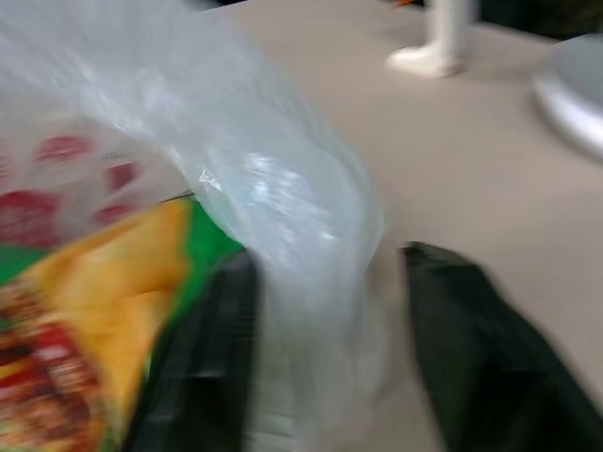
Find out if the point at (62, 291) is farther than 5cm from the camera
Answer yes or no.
Yes
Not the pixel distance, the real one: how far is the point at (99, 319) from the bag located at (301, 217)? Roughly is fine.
About 6cm
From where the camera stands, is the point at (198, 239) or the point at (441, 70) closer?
The point at (198, 239)
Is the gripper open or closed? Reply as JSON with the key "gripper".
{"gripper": "open"}
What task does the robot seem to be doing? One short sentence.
It seems to be picking up or handling a clear plastic bag.
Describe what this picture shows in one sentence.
A blurry close-up of two dark gripper fingers around a translucent plastic bag on a beige surface, with colorful green, yellow and red packaging at the left and white and grey items in the background.
